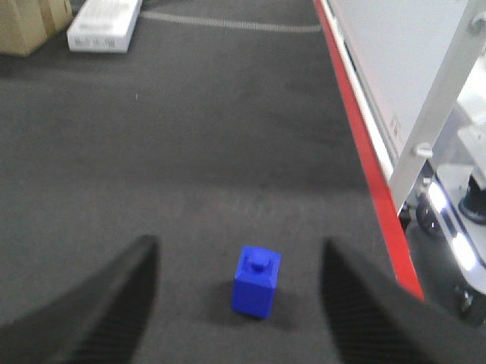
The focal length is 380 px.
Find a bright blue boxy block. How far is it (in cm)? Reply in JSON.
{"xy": [257, 271], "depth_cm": 41.0}
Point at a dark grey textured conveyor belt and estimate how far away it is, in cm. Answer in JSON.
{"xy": [205, 139], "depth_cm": 70.7}
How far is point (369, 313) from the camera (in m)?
0.090
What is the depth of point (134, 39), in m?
1.032
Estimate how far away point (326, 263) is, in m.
0.125
